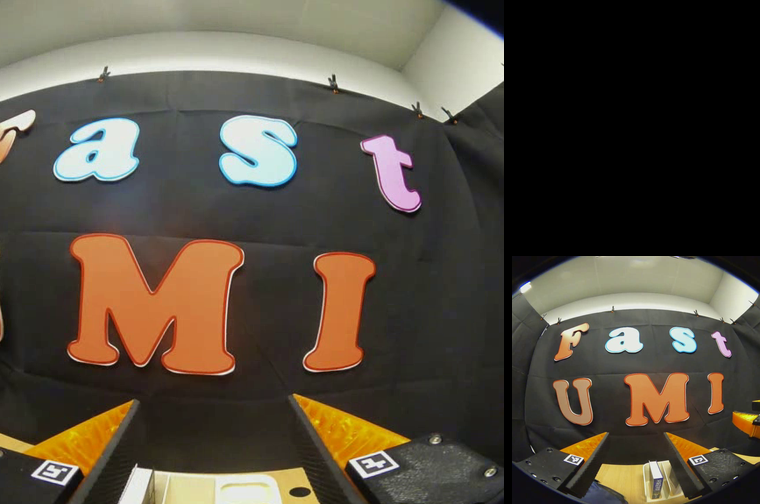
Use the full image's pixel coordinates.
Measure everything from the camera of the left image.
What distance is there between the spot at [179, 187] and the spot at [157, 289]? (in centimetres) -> Roughly 26.9 cm.
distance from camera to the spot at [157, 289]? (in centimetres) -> Somewhere near 55.5 cm.
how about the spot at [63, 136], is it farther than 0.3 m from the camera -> Yes
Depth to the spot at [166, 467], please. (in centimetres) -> The camera is 49.8 cm from the spot at [166, 467].
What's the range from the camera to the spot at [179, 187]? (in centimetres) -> 61.7 cm from the camera.
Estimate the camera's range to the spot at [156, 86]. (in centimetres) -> I'd estimate 70.3 cm.
